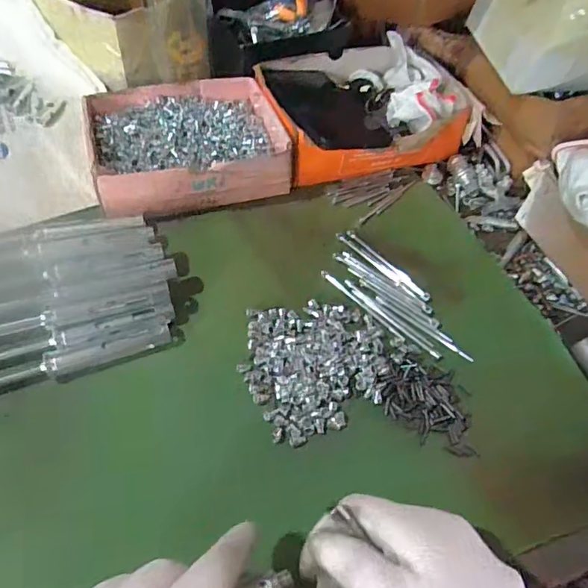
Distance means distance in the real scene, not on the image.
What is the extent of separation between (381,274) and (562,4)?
246 millimetres

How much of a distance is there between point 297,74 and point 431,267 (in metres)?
0.265

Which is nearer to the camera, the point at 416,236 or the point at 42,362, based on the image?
the point at 42,362

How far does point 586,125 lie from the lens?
1.461 feet

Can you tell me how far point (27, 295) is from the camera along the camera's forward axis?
1.195 ft

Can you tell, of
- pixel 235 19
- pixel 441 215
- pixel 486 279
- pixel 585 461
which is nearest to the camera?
pixel 585 461

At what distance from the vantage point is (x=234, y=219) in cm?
46.8

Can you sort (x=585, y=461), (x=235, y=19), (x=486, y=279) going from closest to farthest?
(x=585, y=461)
(x=486, y=279)
(x=235, y=19)

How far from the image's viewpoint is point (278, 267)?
436mm

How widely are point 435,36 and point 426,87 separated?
0.465ft

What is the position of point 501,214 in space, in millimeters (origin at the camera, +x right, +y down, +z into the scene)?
(204, -78, 492)

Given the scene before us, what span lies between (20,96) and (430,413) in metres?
0.543

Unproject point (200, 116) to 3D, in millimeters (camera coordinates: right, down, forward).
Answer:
(-94, -179, 504)

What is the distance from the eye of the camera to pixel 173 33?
0.488m

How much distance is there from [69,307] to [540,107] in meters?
0.426

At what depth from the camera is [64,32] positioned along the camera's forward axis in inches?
21.48

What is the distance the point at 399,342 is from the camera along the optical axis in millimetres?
392

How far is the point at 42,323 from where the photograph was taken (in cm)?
35.9

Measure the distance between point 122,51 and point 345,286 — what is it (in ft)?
1.124

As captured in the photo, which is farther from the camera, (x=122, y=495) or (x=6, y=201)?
(x=6, y=201)

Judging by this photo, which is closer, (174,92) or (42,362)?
(42,362)

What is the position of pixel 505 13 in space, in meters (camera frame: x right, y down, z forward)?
(0.185, -0.245, 0.436)

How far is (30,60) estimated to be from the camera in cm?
60.1
